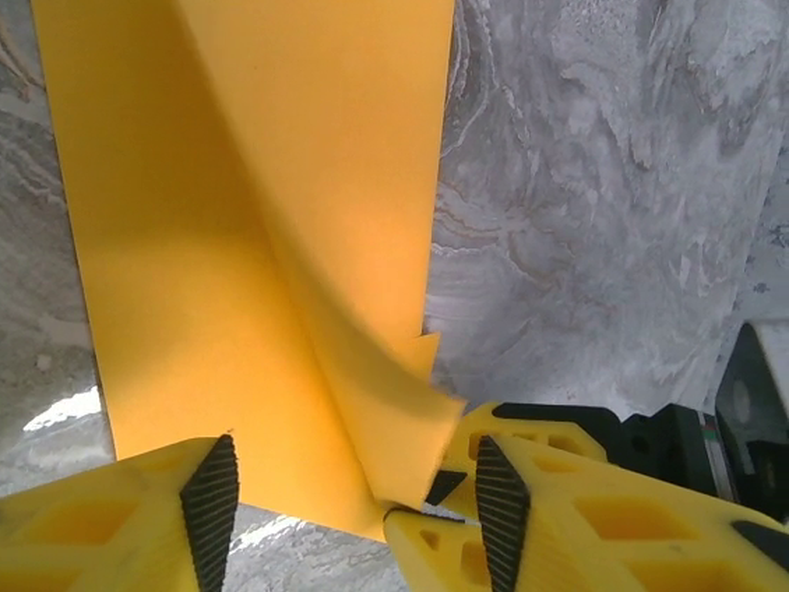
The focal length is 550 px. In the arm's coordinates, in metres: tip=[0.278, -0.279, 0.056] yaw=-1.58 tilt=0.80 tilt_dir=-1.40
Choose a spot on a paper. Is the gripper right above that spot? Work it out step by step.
Paper: at (247, 91)
Going straight down, the gripper lands at: (217, 375)
Gap right in the image ≈ 0.011 m
Gap up in the image ≈ 0.061 m
Image right, in the arm's axes = (cos(yaw), sin(yaw)) = (cos(-1.58), sin(-1.58)) = (-0.009, -1.000)
Image up, in the arm's axes = (-sin(yaw), cos(yaw)) = (1.000, -0.009)
Move = gap right × image right + gap up × image up = 0.011 × (-0.009, -1.000) + 0.061 × (1.000, -0.009) = (0.061, -0.012) m
Goal = tip + move = (0.278, -0.279) + (0.061, -0.012) = (0.339, -0.291) m
Length of the move = √(0.061² + (-0.012)²) = 0.062 m
Lined up (within 0.02 m)? 0.062 ≥ 0.02, so no
